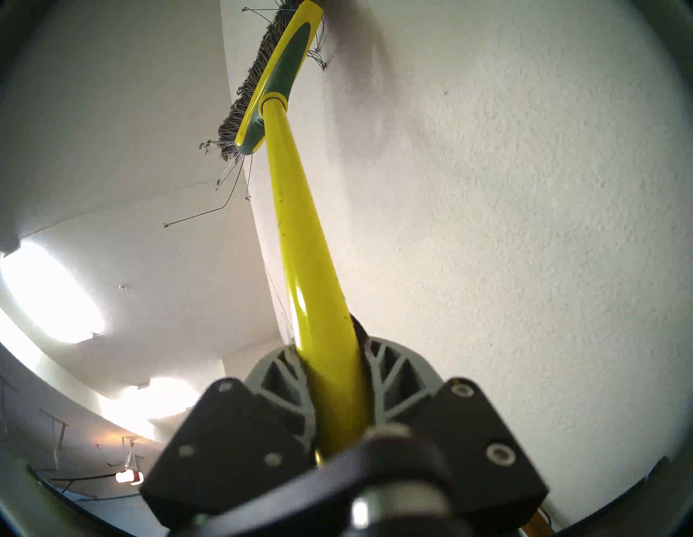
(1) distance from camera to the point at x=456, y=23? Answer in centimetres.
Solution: 20.3 cm
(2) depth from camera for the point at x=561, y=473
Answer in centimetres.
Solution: 22.2 cm
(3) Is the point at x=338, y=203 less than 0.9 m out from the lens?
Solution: yes
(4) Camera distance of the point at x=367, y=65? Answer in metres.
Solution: 0.341 m
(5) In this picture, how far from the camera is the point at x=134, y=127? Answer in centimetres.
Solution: 146.9 cm
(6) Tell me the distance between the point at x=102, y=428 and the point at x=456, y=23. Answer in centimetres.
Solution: 513.6 cm
